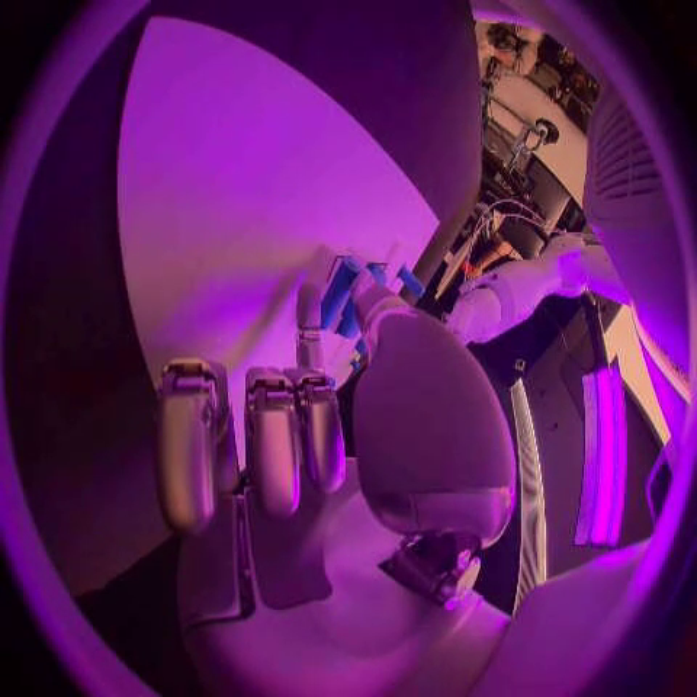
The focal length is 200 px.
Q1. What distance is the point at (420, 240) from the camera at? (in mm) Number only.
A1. 276

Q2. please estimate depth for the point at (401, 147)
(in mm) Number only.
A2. 115

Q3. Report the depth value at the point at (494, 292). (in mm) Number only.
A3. 351

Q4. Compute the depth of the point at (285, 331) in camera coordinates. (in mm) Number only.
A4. 157

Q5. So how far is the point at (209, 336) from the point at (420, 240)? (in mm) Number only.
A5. 296

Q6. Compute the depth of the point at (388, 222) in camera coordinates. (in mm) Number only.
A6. 173

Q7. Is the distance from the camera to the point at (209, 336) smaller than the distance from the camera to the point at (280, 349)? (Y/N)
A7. Y

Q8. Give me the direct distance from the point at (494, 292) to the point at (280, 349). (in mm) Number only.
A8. 440

